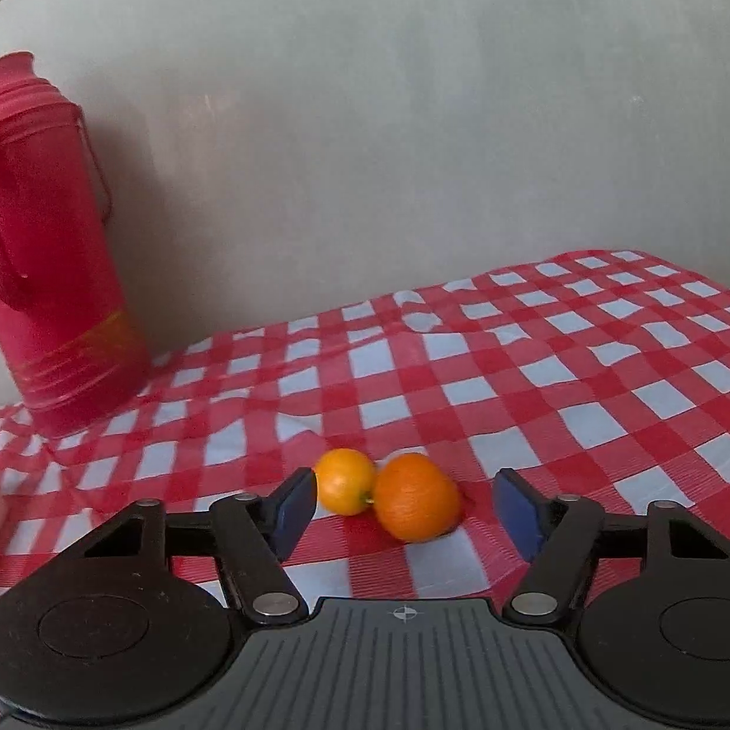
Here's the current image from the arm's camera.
1. How wide must the gripper open to fit around the small orange at (416, 502) (mm)? Reply in plain English.
roughly 38 mm
2. Please report the distance between the lens and the small orange at (416, 502). (Unit: mm) Reply in plain English.
I'd estimate 171 mm.
